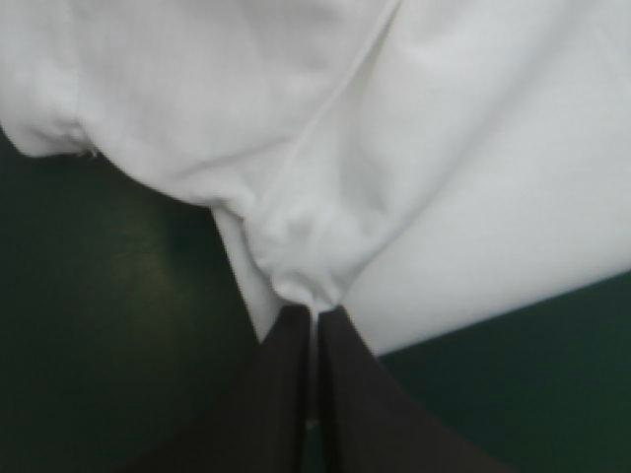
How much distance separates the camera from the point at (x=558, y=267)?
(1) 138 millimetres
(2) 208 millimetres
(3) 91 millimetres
1
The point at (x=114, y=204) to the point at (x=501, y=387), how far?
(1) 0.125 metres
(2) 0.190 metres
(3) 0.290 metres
1
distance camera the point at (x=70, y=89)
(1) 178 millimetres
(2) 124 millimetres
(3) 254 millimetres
2
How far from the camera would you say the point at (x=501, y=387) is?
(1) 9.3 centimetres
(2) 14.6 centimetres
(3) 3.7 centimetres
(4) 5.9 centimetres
2
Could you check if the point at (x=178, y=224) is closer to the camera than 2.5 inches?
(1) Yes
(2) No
2
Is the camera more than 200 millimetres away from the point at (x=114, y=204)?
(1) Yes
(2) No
2
